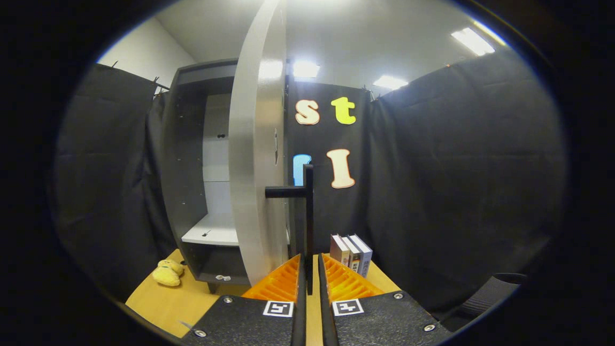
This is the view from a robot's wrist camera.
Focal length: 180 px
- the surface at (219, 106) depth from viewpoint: 689 mm
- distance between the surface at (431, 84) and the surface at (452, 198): 759 mm
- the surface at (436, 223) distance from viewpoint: 696 mm
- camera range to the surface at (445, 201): 665 mm
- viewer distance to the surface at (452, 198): 623 mm
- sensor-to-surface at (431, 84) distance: 720 mm
